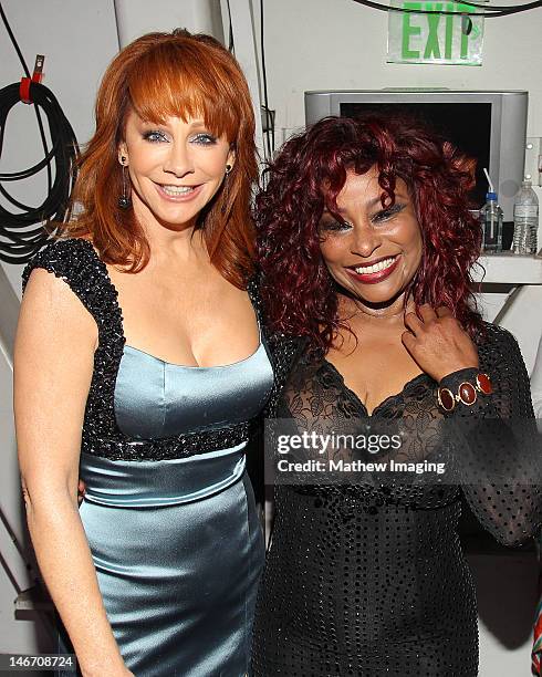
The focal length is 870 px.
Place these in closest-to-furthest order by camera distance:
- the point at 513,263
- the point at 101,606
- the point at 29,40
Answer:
1. the point at 101,606
2. the point at 513,263
3. the point at 29,40

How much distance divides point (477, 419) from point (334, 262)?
40 cm

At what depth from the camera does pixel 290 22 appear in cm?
310

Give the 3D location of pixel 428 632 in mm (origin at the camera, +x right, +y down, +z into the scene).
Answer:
(288, 536, 1586)

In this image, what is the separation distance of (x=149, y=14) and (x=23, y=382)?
149 cm

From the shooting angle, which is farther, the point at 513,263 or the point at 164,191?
the point at 513,263

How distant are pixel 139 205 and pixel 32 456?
1.66 feet

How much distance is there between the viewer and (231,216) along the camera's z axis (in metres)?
1.77

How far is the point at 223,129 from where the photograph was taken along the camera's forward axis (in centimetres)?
155

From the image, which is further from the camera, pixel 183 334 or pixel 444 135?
pixel 444 135

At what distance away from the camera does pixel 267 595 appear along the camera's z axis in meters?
1.69

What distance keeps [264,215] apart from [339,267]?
0.22 meters

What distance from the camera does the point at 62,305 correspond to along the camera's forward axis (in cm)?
143

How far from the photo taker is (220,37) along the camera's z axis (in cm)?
279

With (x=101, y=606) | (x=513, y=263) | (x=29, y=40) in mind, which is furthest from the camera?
(x=29, y=40)

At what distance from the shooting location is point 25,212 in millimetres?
3258

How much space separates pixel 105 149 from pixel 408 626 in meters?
1.02

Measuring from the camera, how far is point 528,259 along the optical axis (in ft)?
8.85

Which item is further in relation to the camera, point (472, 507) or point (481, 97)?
point (481, 97)

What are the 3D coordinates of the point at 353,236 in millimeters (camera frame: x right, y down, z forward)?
(154, -191, 1621)

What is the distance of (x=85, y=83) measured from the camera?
3.19m

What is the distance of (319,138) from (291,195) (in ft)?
0.39

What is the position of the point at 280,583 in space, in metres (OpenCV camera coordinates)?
(0.02, 0.47, 1.66)
